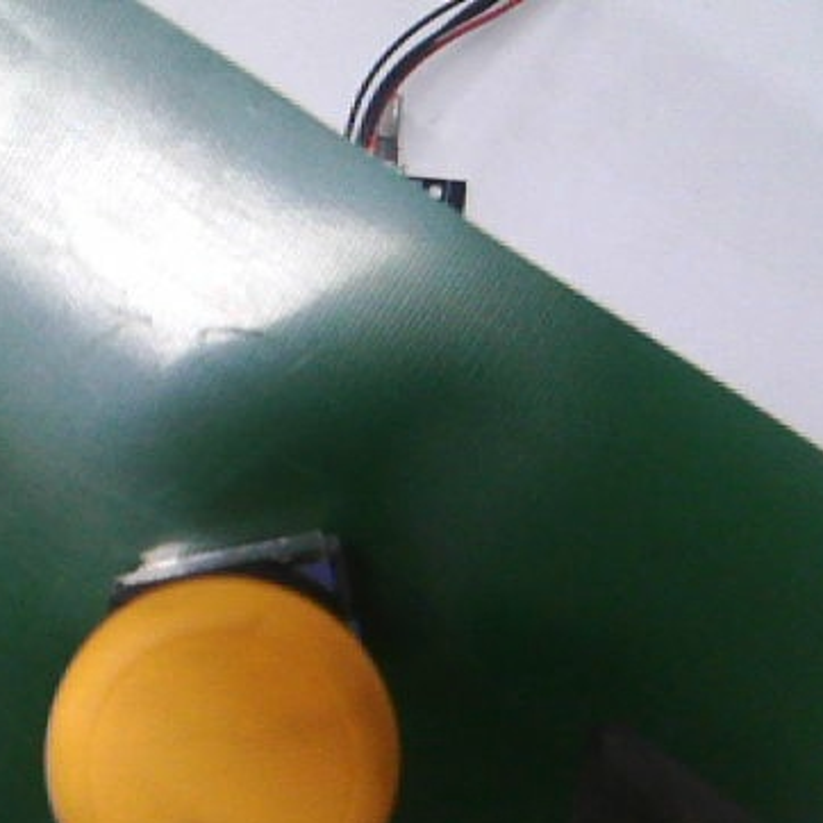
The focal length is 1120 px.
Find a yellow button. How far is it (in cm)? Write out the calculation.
Position in the image: (221, 737)
Endpoints: (46, 757), (398, 757)
Size in the image = 398 - 46 = 352 px
Real size ≈ 4.0 cm
Depth = focal length · real size / size in the image = 1120 · 4.0 / 352 = 12.7 cm
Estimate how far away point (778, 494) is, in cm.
18.7
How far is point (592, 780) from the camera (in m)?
0.11
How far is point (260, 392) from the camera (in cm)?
18.7
